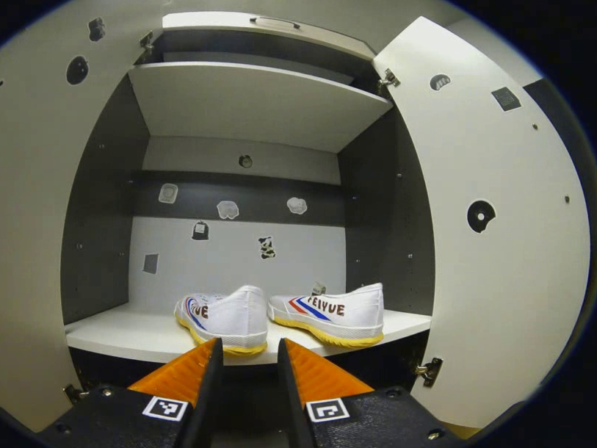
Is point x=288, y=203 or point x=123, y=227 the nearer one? point x=123, y=227
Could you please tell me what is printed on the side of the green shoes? The shoes are white, with "FEIYUE" printed on them.
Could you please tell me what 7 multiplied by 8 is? It is 56.
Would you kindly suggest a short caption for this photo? Gripper facing sneakers in an open cabinet
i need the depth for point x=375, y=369 0.373 m
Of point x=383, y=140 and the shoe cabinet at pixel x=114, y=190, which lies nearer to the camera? the shoe cabinet at pixel x=114, y=190
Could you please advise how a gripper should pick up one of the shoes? Grip it gently by the heel and lift slowly.
